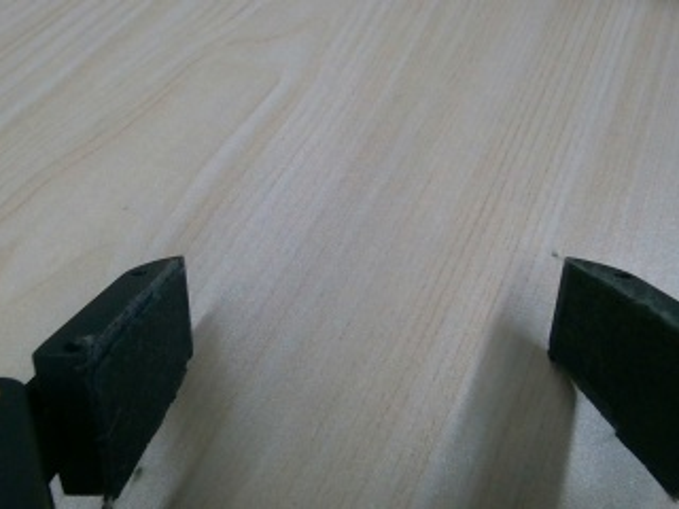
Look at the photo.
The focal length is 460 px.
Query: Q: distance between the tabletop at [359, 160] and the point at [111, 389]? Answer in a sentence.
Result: distance from the tabletop at [359, 160] to the point at [111, 389] is roughly 0.088 meters
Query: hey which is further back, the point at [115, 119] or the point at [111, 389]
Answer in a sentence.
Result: As for the point at [115, 119] and the point at [111, 389], the farther away is the point at [115, 119].
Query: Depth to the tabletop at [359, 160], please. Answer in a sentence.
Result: The camera sees the tabletop at [359, 160] at a depth of 0.128 meters.
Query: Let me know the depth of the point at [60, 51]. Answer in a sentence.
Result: The range from the camera to the point at [60, 51] is 0.148 meters.
